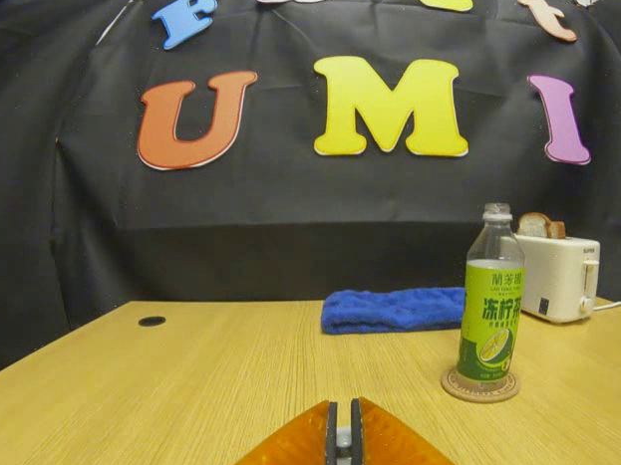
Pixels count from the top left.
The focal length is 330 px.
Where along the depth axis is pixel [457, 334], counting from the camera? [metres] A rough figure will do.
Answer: Estimated at 0.40 m.
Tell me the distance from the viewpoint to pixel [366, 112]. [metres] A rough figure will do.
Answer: Maybe 0.63 m.
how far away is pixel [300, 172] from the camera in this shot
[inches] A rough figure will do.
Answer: Its depth is about 25 in.
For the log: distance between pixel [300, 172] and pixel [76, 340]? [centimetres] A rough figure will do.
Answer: Looks like 54 cm.
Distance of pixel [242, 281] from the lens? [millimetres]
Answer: It's roughly 629 mm from the lens.
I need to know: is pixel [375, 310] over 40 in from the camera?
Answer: No.
